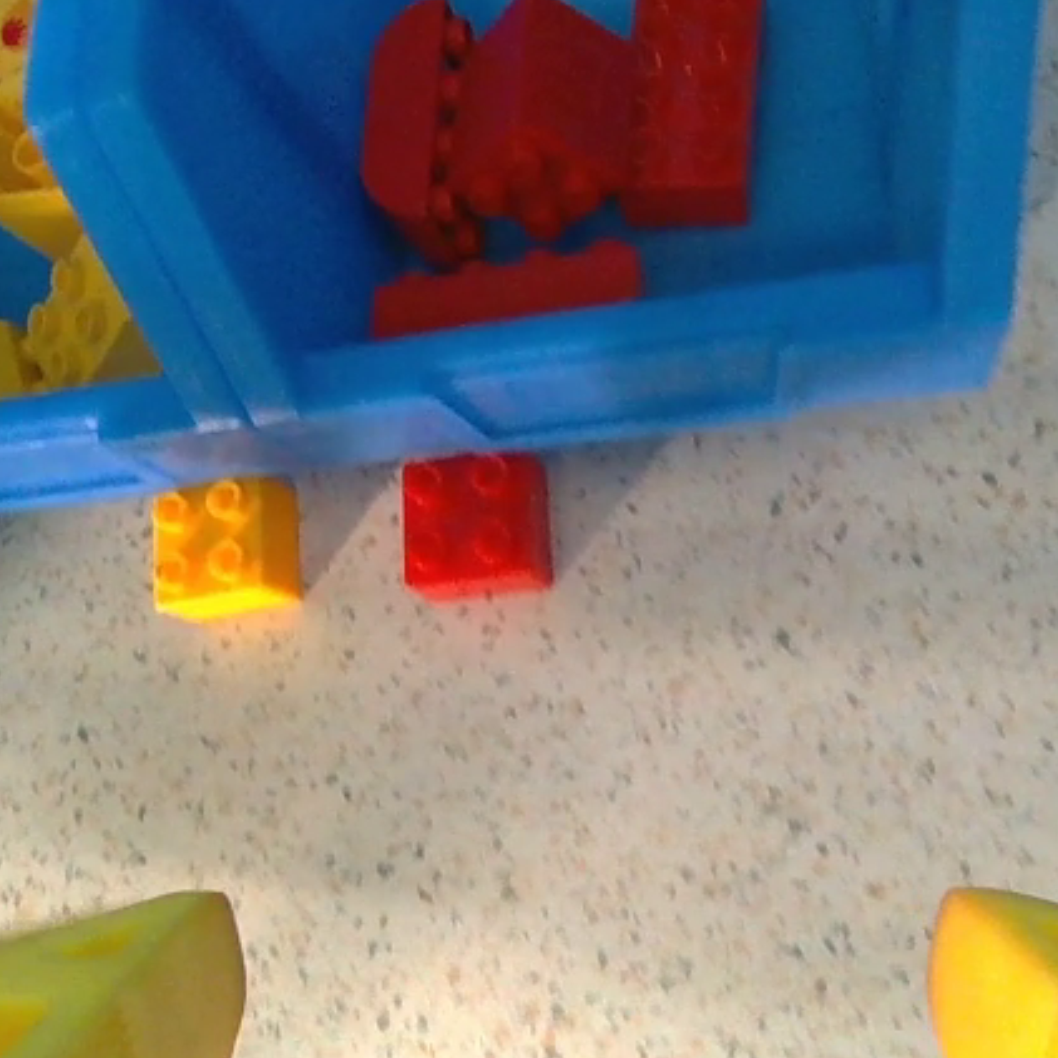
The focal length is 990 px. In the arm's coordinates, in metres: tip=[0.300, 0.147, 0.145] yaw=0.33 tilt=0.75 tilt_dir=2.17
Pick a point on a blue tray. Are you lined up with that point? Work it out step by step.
Blue tray: pixel (642, 380)
Spot straight below the gripper: (728, 881)
Offset right in the image: about -0.008 m
Offset up in the image: about 0.100 m
Image right, in the arm's axes = (cos(yaw), sin(yaw)) = (cos(0.33), sin(0.33)) = (0.946, 0.324)
Image up, in the arm's axes = (-sin(yaw), cos(yaw)) = (-0.324, 0.946)
Move = offset right * image right + offset up * image up = -0.008 * (0.946, 0.324) + 0.100 * (-0.324, 0.946) = (-0.040, 0.092) m
Goal = tip + move = (0.300, 0.147) + (-0.040, 0.092) = (0.260, 0.239) m
Length of the move = sqrt((-0.040)^2 + 0.092^2) = 0.100 m
Lined up (within 0.02 m)? 0.100 >= 0.02, so no
